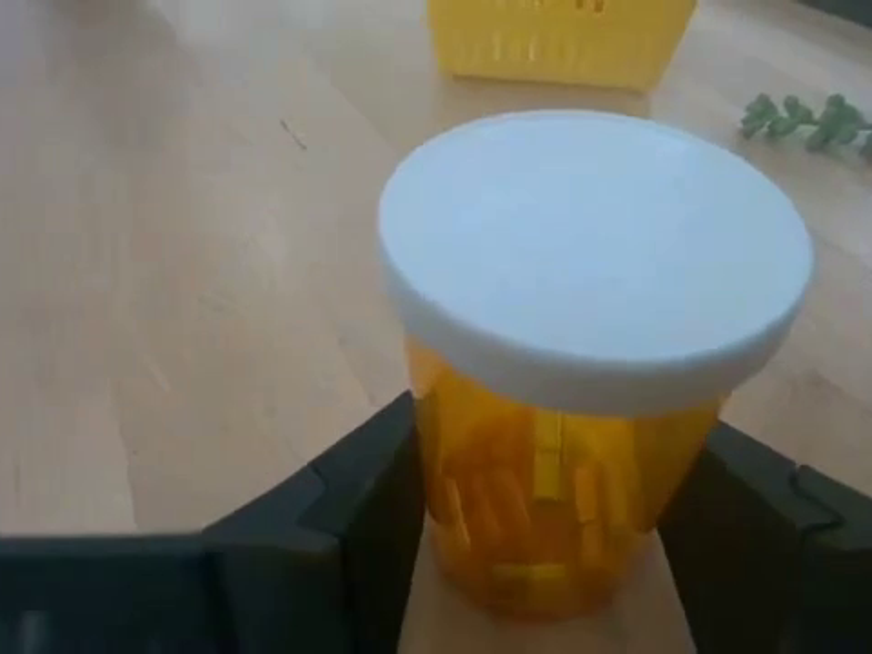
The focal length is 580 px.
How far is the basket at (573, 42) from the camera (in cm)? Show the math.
True size ~ 9.0 cm
Edges: (435, 45), (676, 45)
Apparent size = 676 - 435 = 241 px
Depth = focal length * true size / apparent size = 580 * 9.0 / 241 = 21.7 cm
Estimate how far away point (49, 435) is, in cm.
11.7
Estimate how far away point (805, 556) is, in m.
0.058
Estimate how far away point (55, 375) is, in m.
0.128
